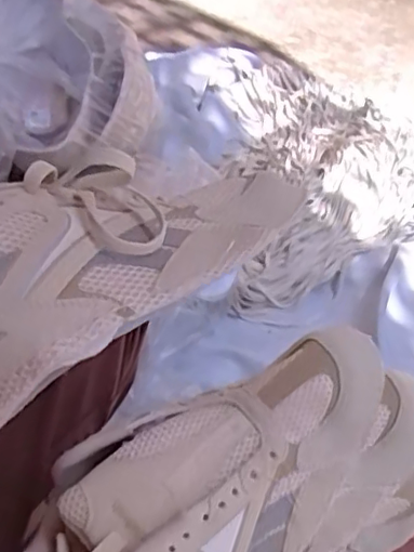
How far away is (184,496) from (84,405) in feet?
0.446

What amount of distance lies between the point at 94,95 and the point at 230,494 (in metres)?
0.648

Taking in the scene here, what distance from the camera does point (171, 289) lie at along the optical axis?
11.74 inches

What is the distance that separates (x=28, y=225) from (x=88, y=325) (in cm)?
5.9

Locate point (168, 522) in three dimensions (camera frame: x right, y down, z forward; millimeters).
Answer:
(-20, 127, 325)

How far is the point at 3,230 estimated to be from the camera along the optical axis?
29.2cm

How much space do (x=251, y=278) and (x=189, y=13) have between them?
3.445 feet

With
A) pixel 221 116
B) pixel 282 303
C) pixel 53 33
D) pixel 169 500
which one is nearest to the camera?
pixel 169 500

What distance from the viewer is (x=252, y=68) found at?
55.75 inches

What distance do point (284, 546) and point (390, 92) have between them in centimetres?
126.3

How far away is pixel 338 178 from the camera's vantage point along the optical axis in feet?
3.664

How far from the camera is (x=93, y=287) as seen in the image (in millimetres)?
287

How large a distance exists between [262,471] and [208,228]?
134 millimetres

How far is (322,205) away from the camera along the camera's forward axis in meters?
1.059

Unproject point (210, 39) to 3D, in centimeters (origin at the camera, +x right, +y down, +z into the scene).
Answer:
(1.1, -58.1, 165.2)

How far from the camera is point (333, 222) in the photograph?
3.413 ft

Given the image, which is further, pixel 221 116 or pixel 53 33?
pixel 221 116

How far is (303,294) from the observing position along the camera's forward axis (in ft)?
3.229

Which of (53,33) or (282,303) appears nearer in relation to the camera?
(53,33)

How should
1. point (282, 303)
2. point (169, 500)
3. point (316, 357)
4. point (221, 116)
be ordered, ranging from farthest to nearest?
point (221, 116) → point (282, 303) → point (316, 357) → point (169, 500)

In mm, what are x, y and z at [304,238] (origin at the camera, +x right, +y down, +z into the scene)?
(151, -56, 997)

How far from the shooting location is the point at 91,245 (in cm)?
30.0
